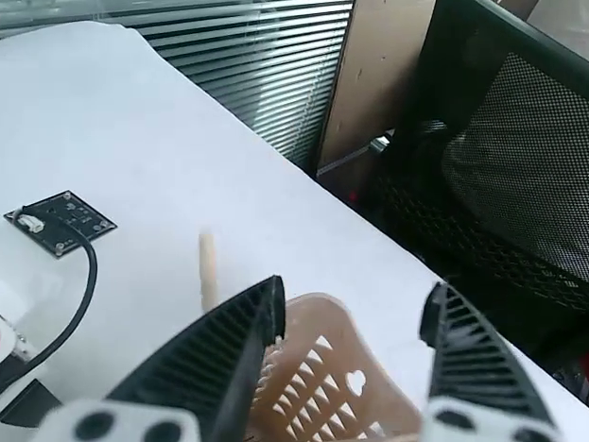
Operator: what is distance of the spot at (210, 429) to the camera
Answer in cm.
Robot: Maybe 8 cm.
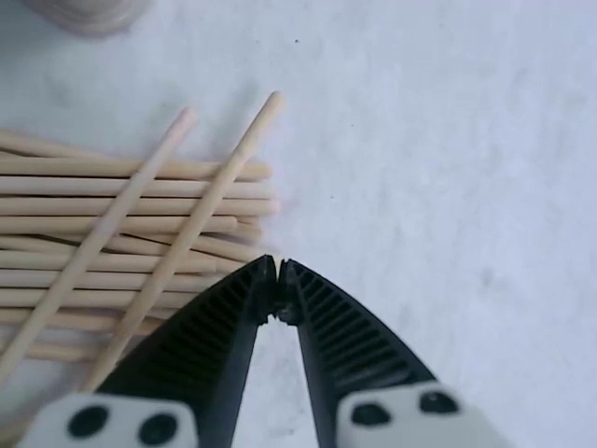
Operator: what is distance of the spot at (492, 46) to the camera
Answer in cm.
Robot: Maybe 18 cm.
